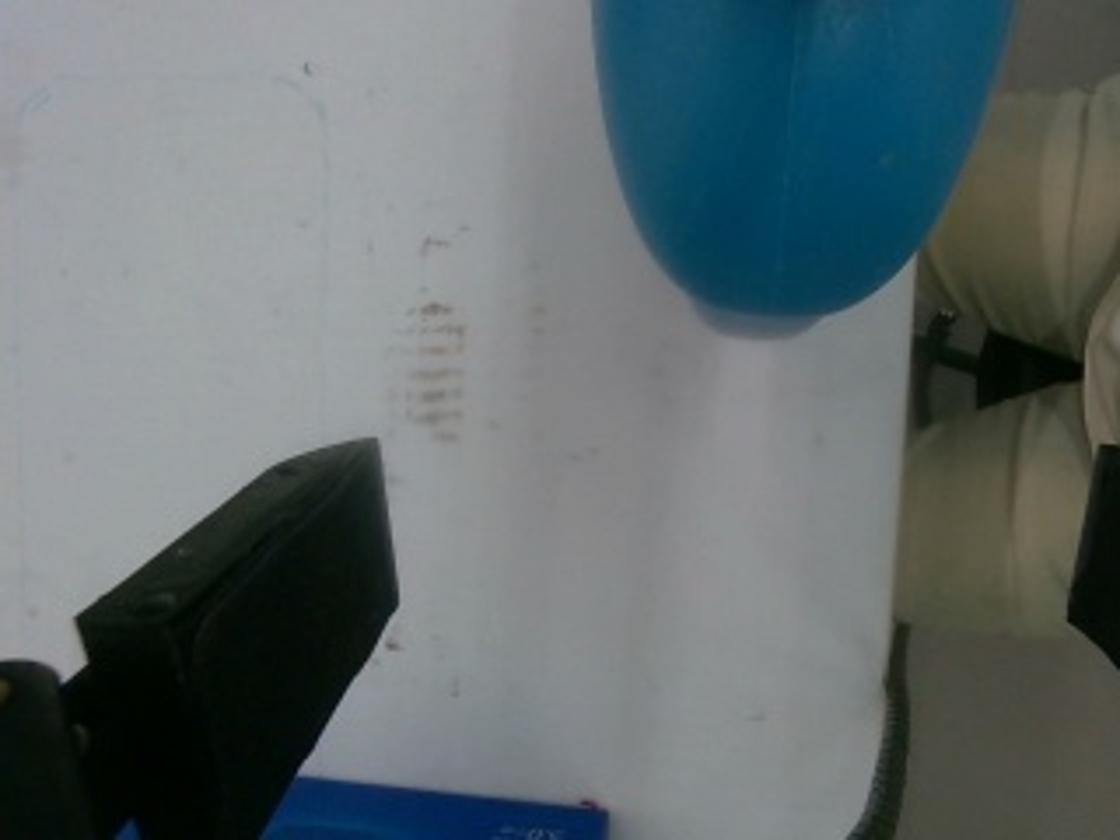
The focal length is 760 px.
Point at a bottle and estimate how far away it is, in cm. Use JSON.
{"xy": [799, 159], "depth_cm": 8.9}
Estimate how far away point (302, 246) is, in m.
0.396
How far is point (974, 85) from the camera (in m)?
0.091
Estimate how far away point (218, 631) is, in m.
0.063
